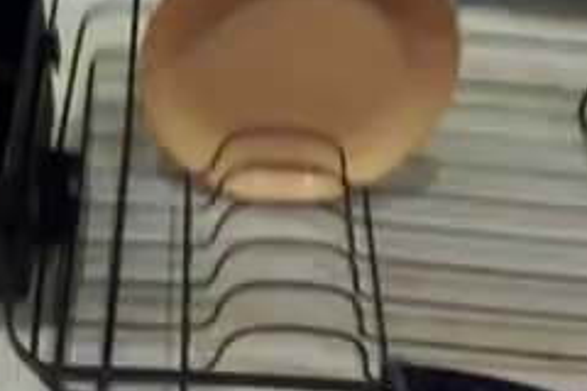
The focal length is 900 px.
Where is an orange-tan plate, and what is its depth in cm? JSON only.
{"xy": [299, 52], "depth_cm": 50.6}
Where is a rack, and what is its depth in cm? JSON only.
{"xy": [539, 262], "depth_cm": 54.2}
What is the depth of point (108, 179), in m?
0.55
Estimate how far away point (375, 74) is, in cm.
51.2
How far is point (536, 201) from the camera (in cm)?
56.9
